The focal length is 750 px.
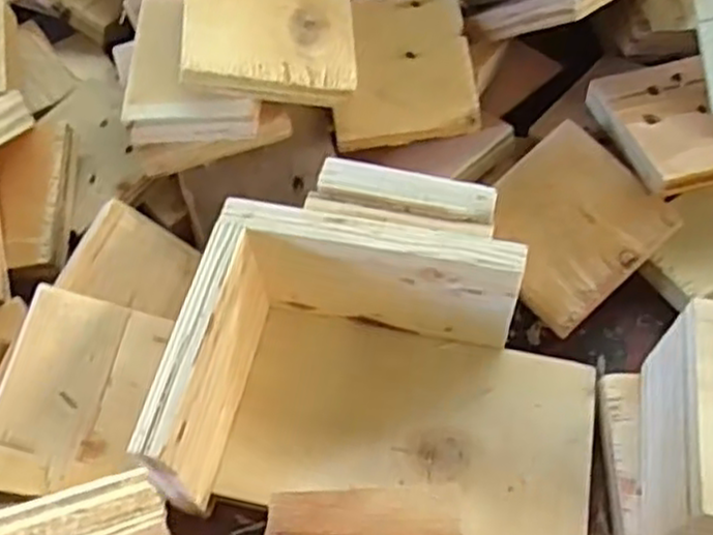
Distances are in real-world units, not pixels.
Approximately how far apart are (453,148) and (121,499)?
29.9cm

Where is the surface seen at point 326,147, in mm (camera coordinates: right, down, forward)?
(-17, -70, 438)

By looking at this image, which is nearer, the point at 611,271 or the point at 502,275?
the point at 502,275

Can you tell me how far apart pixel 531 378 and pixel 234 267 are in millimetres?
162

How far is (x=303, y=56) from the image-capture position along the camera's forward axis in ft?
1.278

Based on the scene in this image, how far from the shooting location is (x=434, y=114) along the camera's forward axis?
431 mm

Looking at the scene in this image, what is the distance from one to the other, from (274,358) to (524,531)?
14.9cm

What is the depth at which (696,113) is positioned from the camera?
0.420 meters

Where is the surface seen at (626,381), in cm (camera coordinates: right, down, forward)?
(13.4, 5.7, 37.8)

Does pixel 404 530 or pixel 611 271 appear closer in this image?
pixel 404 530

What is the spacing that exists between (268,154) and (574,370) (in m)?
0.206

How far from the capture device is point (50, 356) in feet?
1.135

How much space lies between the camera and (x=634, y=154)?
0.411 m

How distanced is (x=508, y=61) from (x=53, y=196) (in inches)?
12.05

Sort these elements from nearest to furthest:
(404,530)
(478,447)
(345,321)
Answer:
(404,530)
(478,447)
(345,321)

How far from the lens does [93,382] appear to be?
1.164 feet

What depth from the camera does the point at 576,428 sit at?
0.374 meters

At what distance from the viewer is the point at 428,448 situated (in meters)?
0.372

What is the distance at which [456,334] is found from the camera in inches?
15.60

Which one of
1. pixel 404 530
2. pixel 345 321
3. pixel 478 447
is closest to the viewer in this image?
pixel 404 530

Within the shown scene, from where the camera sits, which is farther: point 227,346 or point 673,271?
point 673,271

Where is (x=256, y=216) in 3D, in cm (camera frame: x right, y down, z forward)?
(-4.7, -2.4, 35.4)

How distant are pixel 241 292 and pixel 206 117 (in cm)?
9.8
